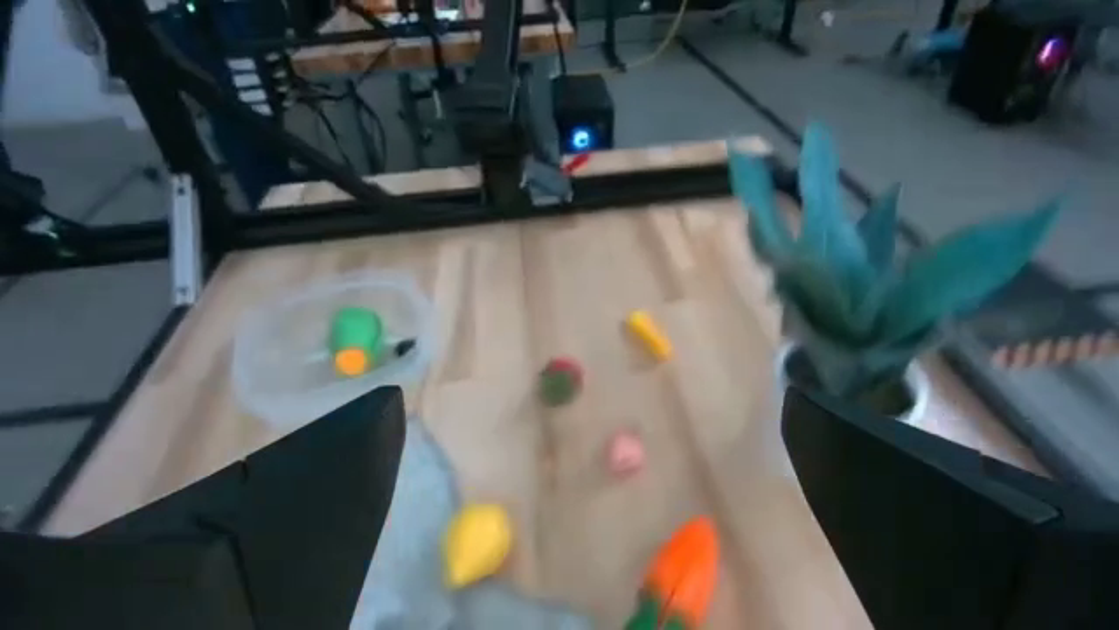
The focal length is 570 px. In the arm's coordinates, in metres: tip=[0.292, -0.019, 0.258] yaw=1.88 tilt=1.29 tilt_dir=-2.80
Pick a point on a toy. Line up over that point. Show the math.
Toy: pixel (479, 532)
Spot straight below the gripper: below the picture
Error right in the picture ≈ -0.078 m
Error up in the picture ≈ 0.124 m
Picture right, in the arm's axes = (cos(yaw), sin(yaw)) = (cos(1.88), sin(1.88)) = (-0.304, 0.953)
Picture up, in the arm's axes = (-sin(yaw), cos(yaw)) = (-0.953, -0.304)
Move = error right × picture right + error up × picture up = -0.078 × (-0.304, 0.953) + 0.124 × (-0.953, -0.304) = (-0.094, -0.112) m
New position = tip + move = (0.292, -0.019) + (-0.094, -0.112) = (0.198, -0.131) m
Length of the move = √((-0.094)² + (-0.112)²) = 0.146 m
Already lined up (within 0.02 m)? 0.146 ≥ 0.02, so no
